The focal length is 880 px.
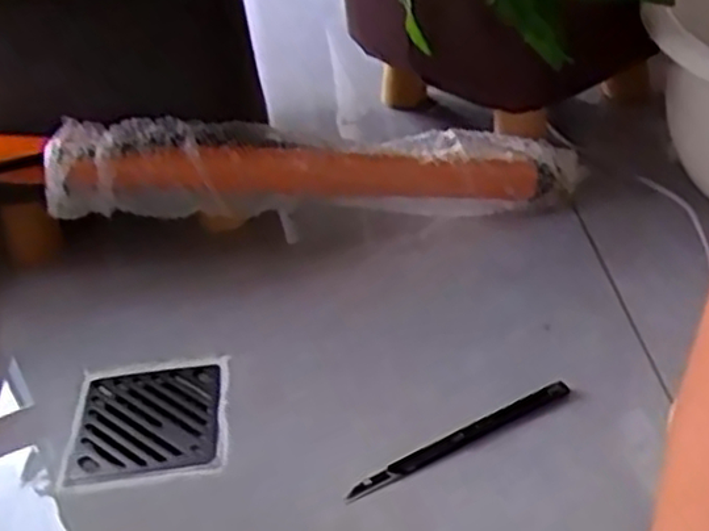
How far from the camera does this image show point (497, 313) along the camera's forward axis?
653 millimetres

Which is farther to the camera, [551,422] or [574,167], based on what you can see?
[574,167]

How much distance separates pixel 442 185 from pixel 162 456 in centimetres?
30.6

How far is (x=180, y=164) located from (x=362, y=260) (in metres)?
0.189

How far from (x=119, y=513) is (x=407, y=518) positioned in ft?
0.575

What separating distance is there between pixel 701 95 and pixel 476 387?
26.6cm

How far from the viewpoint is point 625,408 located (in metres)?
0.560

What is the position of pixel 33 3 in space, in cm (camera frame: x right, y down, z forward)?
(-22.1, -18.1, 61.7)

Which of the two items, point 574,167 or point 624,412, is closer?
point 624,412

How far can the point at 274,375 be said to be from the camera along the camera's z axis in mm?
632

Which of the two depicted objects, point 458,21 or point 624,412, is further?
point 458,21

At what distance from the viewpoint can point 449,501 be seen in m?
0.530

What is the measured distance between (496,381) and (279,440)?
14.9 centimetres

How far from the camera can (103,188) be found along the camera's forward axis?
0.643 m

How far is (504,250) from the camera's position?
0.722 metres

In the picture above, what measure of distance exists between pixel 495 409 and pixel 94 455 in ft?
0.865

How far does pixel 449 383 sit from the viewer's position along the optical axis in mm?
591

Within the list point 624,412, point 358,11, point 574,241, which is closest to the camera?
point 624,412

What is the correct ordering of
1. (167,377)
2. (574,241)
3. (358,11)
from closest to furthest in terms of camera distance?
(167,377) → (574,241) → (358,11)

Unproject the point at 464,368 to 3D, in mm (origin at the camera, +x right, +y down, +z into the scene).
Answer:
(76, 71, 603)

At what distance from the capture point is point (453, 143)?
28.43 inches

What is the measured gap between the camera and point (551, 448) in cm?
55.1

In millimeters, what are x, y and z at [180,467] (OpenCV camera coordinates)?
(-110, 128, 565)
